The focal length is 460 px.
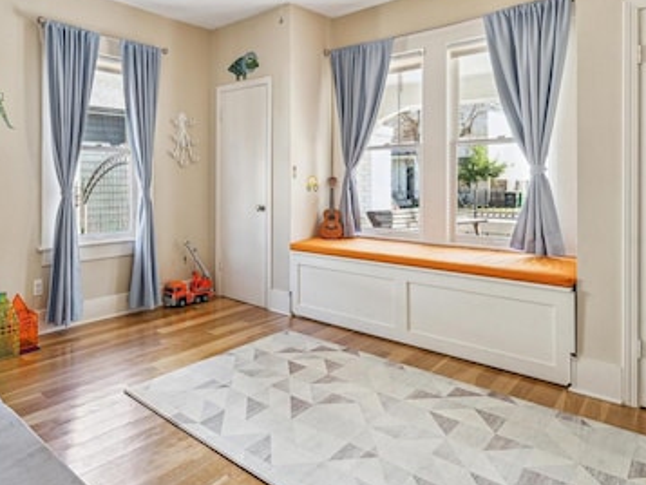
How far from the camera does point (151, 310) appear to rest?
4223mm

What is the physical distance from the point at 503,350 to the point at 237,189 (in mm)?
2637

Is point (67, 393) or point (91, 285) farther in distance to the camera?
point (91, 285)

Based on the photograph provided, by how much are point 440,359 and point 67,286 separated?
9.20ft

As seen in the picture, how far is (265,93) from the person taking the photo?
14.0 feet

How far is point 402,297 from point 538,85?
1.79m

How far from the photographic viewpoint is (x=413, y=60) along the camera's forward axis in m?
4.11

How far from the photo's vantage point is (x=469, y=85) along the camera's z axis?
396 centimetres

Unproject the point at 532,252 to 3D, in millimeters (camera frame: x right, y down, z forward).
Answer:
(1467, 33, 3710)

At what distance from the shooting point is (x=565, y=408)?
9.45 feet

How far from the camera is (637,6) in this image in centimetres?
267

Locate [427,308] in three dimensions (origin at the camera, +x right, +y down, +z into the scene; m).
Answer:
(0.70, 0.44, 3.57)

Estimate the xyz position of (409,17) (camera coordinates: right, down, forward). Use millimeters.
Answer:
(741, -2004, 4065)

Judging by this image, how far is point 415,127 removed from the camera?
4.24 meters

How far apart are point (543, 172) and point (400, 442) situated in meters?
2.20

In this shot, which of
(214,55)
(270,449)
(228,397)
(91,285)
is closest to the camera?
(270,449)

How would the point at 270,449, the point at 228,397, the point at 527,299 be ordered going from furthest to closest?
the point at 527,299 > the point at 228,397 > the point at 270,449

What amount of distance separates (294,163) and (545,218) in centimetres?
198

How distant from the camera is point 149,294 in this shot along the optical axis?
4.11m

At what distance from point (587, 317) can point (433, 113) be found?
1912mm

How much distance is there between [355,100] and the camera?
4327 mm

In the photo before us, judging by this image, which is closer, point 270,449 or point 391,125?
point 270,449

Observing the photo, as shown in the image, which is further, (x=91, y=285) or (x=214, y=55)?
(x=214, y=55)
